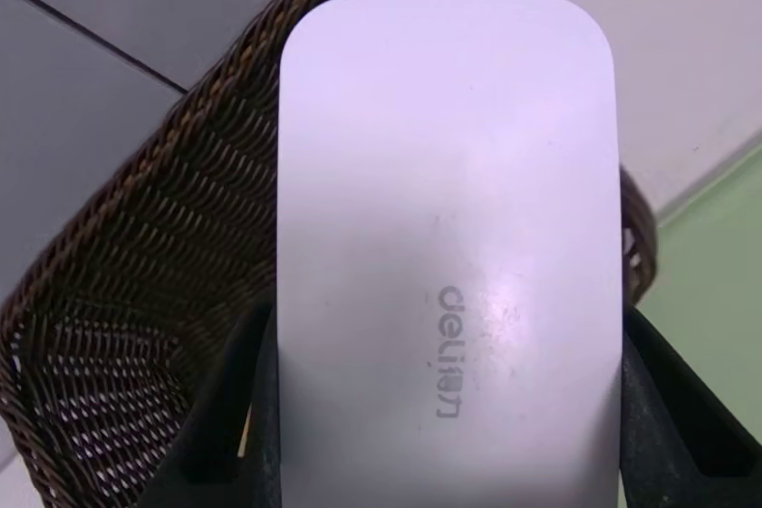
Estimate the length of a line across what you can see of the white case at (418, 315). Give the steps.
Real size ≈ 6.7 cm
Opposite edges: (278, 315), (621, 315)
Size in the image = 621 − 278 = 343 px
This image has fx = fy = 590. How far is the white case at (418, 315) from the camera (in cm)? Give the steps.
Depth = focal length × real size ÷ size in the image = 590 × 6.7 ÷ 343 = 11.5 cm
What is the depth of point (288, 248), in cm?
11.6
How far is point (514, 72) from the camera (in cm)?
11.1
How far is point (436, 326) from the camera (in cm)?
11.3
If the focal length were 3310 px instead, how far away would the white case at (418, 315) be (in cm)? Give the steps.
Depth = focal length × real size ÷ size in the image = 3310 × 6.7 ÷ 343 = 64.7 cm
